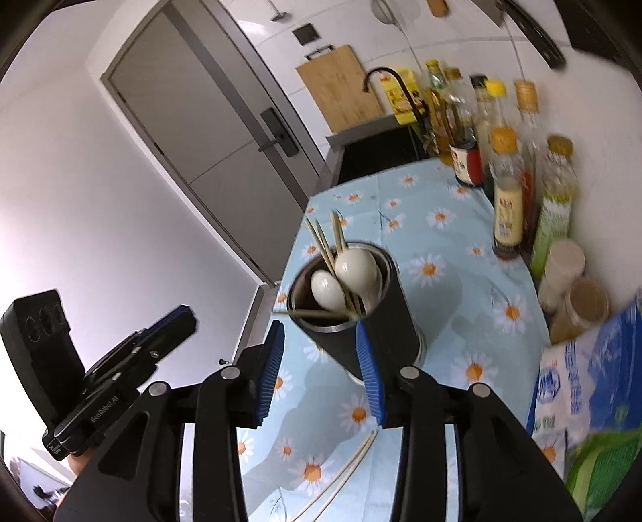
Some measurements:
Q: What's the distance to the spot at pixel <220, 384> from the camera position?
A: Roughly 72 mm.
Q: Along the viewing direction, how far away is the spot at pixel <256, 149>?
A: 1175 mm or so.
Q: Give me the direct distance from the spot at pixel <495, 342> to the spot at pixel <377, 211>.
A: Somewhere around 387 mm.
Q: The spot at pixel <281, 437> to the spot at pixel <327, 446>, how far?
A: Just about 76 mm.
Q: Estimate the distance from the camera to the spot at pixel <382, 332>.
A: Looks like 204 mm.
